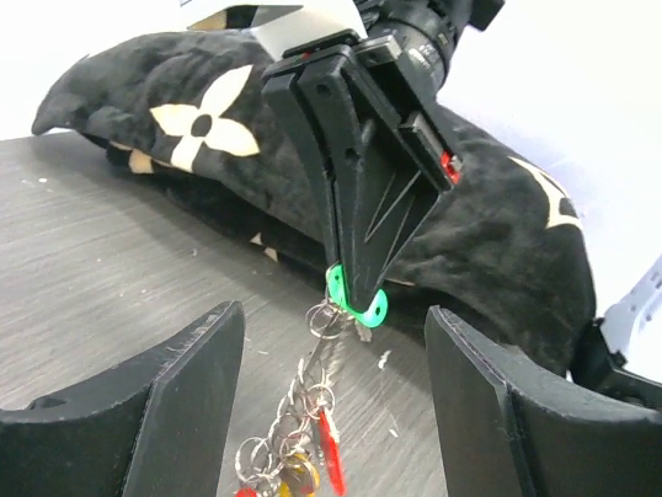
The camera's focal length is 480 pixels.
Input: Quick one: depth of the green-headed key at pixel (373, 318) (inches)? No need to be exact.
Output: It's 11 inches away.
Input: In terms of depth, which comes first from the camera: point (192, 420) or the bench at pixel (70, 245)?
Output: Point (192, 420) is nearer.
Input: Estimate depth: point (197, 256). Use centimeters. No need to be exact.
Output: 56 centimeters from the camera.
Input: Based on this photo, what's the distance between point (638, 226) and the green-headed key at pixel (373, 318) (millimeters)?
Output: 553 millimeters or so.
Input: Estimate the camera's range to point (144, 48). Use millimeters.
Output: It's roughly 572 millimeters from the lens.
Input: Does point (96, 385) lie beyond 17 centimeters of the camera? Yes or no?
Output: no
